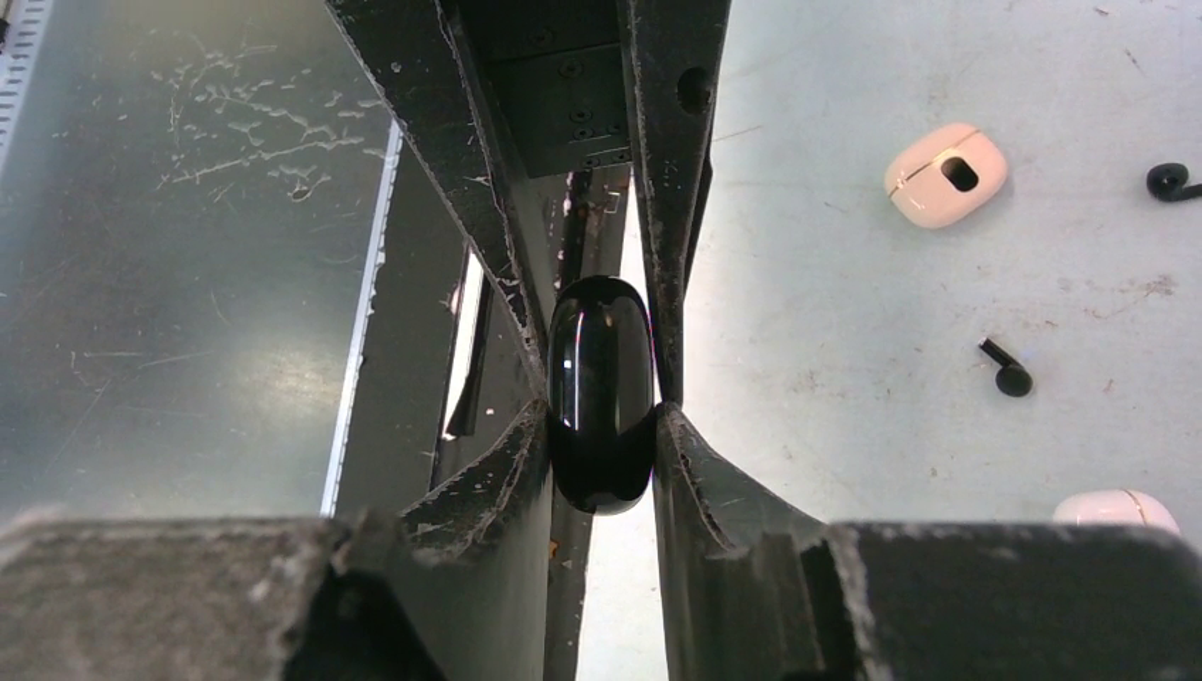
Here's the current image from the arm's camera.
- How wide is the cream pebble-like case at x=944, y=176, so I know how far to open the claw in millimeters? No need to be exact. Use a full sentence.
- A grasp on the cream pebble-like case at x=944, y=176 requires a jaw opening of about 53 millimetres.
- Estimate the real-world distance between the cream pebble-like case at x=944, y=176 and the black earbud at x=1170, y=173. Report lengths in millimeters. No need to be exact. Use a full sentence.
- A string stretched from the cream pebble-like case at x=944, y=176 to the black earbud at x=1170, y=173 would measure 107 millimetres.
